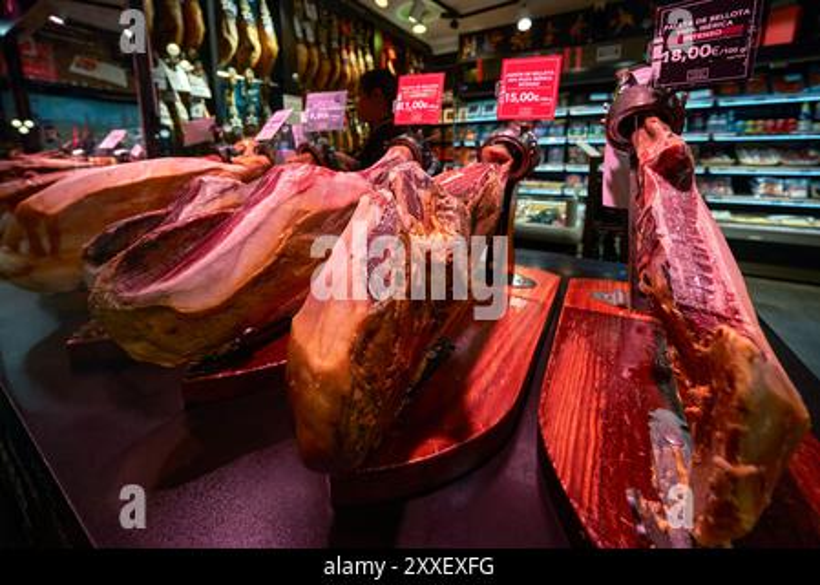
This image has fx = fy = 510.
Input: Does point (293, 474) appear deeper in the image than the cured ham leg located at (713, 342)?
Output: Yes
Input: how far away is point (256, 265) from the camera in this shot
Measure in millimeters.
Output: 831 mm
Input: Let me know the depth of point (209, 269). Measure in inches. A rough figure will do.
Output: 31 in
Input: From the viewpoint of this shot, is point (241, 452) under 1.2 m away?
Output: Yes
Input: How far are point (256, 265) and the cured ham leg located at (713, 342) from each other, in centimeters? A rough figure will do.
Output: 65 cm
